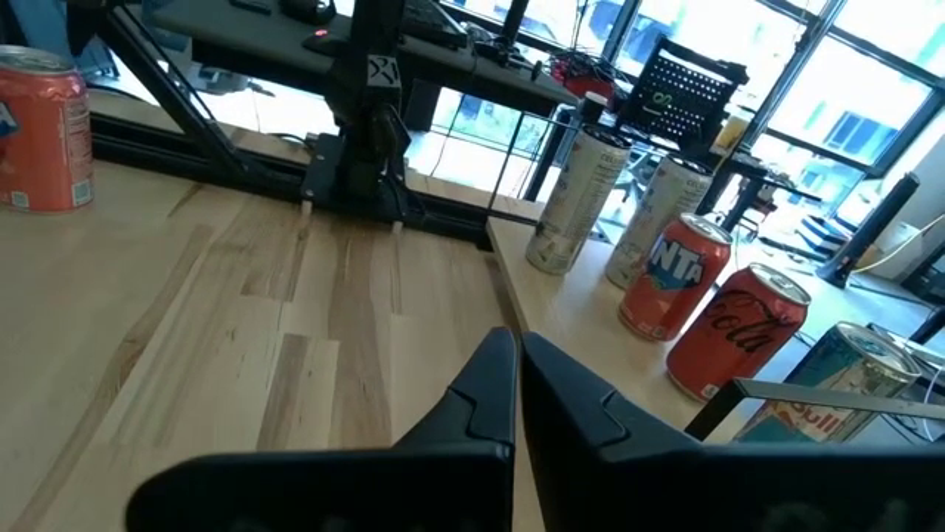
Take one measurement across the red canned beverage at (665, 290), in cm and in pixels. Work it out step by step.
Actual size: about 12.7 cm
Opposite edges: (638, 332), (711, 222)
Apparent size = sqrt((711 - 638)^2 + (332 - 222)^2) = 132 px
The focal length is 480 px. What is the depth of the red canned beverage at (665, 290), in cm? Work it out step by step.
Distance from the camera = focal length * actual size / apparent size = 480 * 12.7 / 132 = 46.2 cm
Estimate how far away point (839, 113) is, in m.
4.00
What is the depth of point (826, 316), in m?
3.16
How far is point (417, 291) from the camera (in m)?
0.50
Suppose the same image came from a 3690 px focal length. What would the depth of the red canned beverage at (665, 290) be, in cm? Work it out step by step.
Distance from the camera = focal length * actual size / apparent size = 3690 * 12.7 / 132 = 355.0 cm
